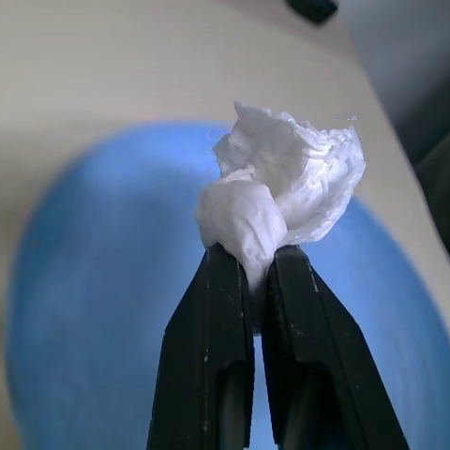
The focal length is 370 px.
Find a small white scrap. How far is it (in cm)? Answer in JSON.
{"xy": [290, 173], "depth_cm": 9.5}
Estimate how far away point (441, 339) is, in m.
0.193
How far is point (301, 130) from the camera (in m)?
0.095
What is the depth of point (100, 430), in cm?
11.9
